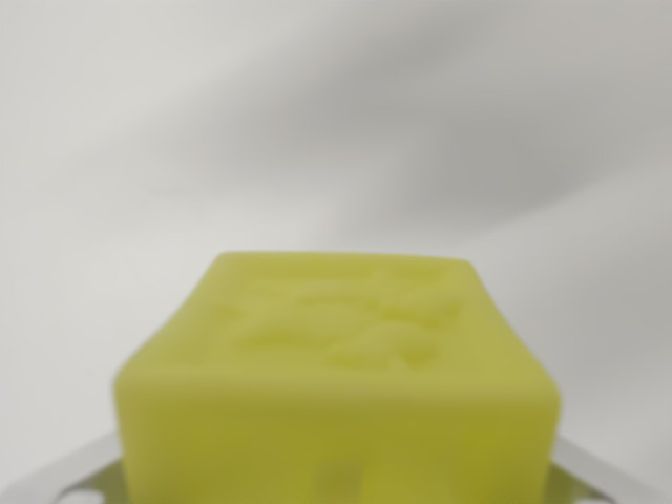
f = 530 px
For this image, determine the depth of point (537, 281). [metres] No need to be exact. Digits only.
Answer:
0.24
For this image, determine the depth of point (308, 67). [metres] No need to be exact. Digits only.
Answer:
0.22
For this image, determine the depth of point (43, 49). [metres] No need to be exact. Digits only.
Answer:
0.22
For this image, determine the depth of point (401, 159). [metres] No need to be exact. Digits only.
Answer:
0.23
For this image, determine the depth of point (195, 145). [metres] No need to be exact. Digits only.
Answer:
0.23
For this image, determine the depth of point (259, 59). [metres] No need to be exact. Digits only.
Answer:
0.22
